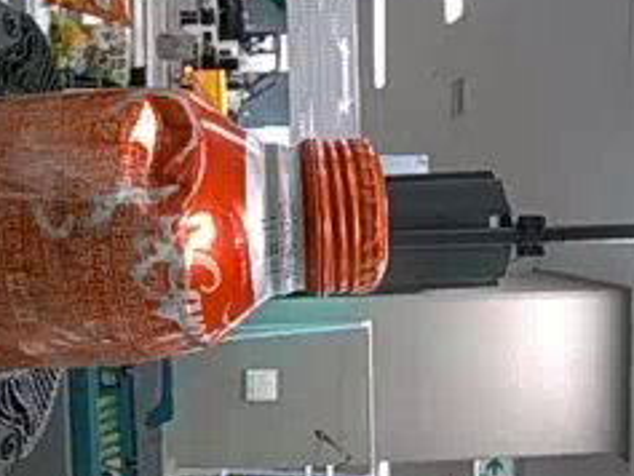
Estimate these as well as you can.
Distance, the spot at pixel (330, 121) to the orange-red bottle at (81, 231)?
1.52 m

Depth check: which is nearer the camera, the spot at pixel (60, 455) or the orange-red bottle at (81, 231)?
the orange-red bottle at (81, 231)

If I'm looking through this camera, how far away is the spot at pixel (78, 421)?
0.29 m

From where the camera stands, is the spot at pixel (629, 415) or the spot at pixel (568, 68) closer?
the spot at pixel (629, 415)

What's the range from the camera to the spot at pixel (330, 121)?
1.60 m

